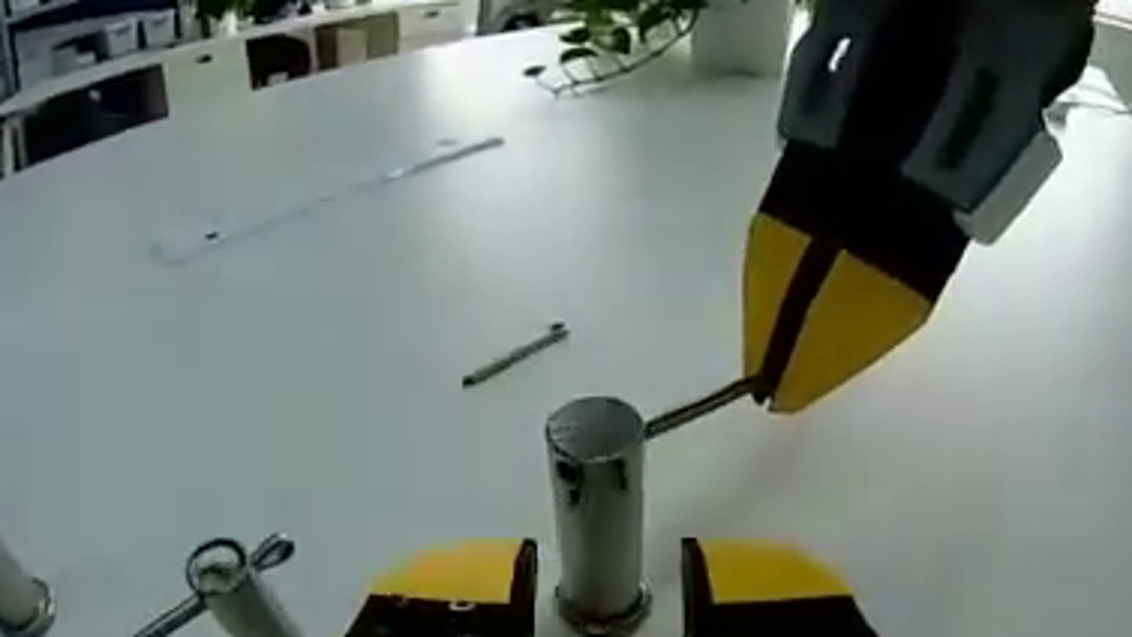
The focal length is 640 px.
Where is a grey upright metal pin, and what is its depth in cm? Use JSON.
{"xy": [596, 503], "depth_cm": 12.0}
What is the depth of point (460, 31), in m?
3.241
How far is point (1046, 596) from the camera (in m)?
0.131
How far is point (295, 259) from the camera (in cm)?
33.9
